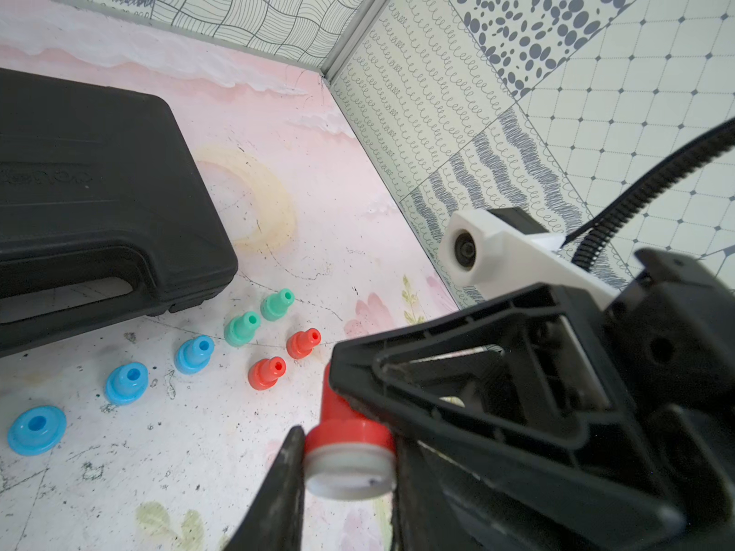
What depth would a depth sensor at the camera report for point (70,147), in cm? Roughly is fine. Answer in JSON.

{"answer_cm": 21}

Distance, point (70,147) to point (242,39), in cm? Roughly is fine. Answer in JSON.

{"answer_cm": 45}

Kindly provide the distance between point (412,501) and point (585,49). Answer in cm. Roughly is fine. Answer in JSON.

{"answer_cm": 66}

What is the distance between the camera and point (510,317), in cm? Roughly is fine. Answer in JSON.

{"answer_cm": 10}

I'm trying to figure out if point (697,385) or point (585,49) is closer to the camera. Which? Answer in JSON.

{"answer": "point (697,385)"}

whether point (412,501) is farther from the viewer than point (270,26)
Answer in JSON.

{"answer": false}

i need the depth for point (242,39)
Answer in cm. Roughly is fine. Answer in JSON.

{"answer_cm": 54}

